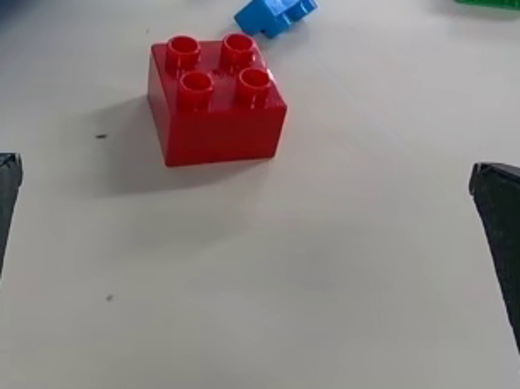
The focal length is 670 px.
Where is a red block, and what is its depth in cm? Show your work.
Pixel: (216, 94)
Edges: (212, 42), (222, 162)
Apparent size = sqrt((222 - 212)^2 + (162 - 42)^2) = 120 px
Actual size ≈ 3.5 cm
Distance from the camera = focal length * actual size / apparent size = 670 * 3.5 / 120 = 19.5 cm
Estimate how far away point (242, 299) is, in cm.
15.4
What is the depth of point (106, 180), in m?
0.176
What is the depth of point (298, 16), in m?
0.236
